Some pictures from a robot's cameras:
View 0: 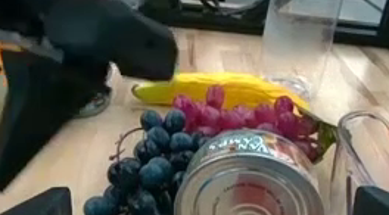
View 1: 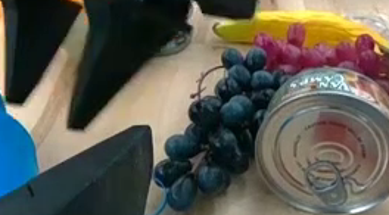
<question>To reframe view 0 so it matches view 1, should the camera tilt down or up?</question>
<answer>down</answer>
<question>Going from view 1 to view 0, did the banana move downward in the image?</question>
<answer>yes</answer>
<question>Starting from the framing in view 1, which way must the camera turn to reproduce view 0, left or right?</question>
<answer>right</answer>
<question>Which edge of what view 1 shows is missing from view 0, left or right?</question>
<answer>left</answer>
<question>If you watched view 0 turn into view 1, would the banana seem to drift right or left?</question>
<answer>right</answer>
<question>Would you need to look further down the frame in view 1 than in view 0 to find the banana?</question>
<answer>no</answer>
